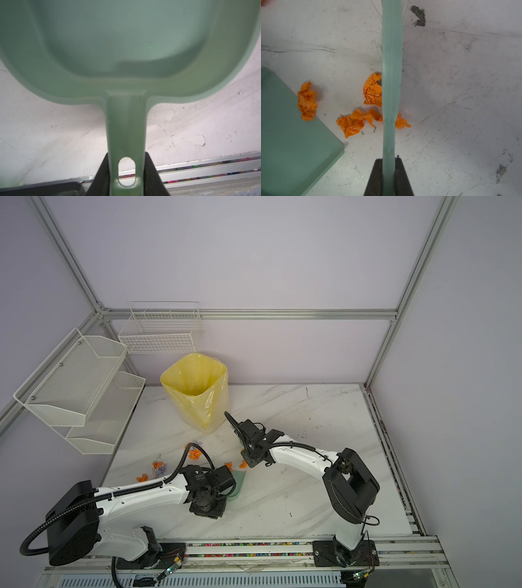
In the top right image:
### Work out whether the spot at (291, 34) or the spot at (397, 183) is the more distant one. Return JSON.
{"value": "spot at (291, 34)"}

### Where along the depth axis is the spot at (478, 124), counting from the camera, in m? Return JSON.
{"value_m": 0.194}

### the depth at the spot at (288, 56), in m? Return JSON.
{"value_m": 0.156}

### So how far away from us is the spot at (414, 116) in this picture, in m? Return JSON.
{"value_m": 0.180}

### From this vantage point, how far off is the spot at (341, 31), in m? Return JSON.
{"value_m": 0.166}

